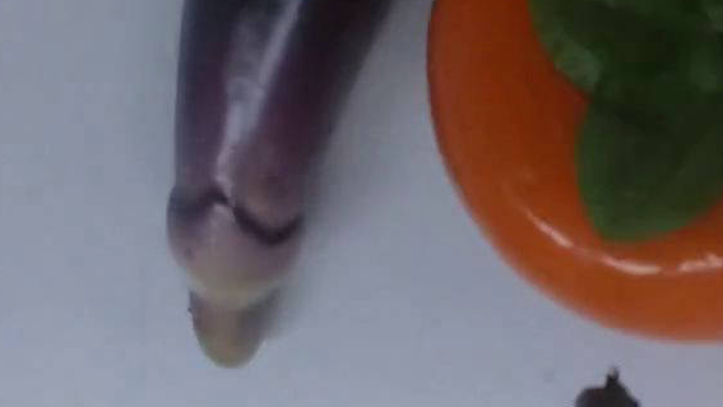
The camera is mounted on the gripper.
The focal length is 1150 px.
If you measured from the camera, would the spot at pixel (125, 153) or the eggplant at (299, 10) be closer? Answer in a sentence. Answer: Of the spot at pixel (125, 153) and the eggplant at (299, 10), the camera is closer to the eggplant at (299, 10).
am i right that the spot at pixel (134, 98) is further from camera than the spot at pixel (699, 314)
True or false? Answer: True
Please report the distance between the lens and the spot at pixel (218, 46). No need to be exact. Answer in a sentence. Answer: The distance between the lens and the spot at pixel (218, 46) is 0.20 m.
Give the depth of the spot at pixel (299, 188) relative to the camera. No need to be exact. Answer in a sentence. Answer: The distance between the camera and the spot at pixel (299, 188) comes out to 0.21 m.
Depth check: which is nearer the camera, the spot at pixel (316, 399) or the spot at pixel (531, 105)? Answer in a sentence. Answer: Between the spot at pixel (316, 399) and the spot at pixel (531, 105), the one more in the foreground is the spot at pixel (531, 105).
